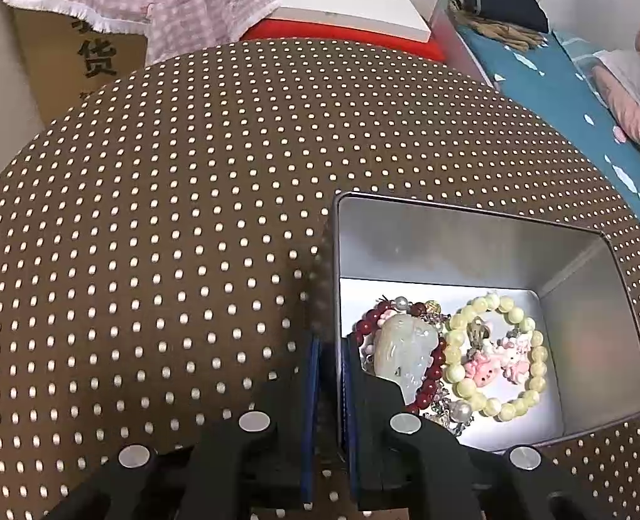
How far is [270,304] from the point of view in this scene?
187mm

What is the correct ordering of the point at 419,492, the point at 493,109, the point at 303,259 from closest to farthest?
the point at 419,492 < the point at 303,259 < the point at 493,109

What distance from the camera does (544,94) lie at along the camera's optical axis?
0.97 meters

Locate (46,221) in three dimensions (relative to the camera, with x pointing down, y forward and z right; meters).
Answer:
(-0.021, 0.185, -0.160)

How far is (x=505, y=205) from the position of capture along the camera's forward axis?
0.25 metres

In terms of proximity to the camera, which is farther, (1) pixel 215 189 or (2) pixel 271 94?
(2) pixel 271 94

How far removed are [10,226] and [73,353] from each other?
0.318ft

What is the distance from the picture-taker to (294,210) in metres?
0.22

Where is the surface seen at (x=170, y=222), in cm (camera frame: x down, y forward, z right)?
(-2.0, 20.0, -8.2)

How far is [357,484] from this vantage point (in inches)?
2.62

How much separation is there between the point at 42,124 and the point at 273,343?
1.06m

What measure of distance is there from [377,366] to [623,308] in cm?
12.2

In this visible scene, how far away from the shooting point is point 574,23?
1.21 meters

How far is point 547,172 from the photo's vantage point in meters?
0.29

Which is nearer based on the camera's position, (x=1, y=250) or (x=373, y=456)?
(x=373, y=456)

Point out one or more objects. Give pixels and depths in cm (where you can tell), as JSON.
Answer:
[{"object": "square silver tin", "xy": [592, 332], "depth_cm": 16.1}, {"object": "dotted brown tabletop", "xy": [130, 269], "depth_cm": 18.3}, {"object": "red bead bracelet", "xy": [429, 385]}, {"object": "yellow-green bead bracelet", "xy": [527, 397]}, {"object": "pale jade pendant", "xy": [404, 348], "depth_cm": 16.7}]

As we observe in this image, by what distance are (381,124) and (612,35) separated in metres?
1.87

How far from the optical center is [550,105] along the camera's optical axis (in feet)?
3.09
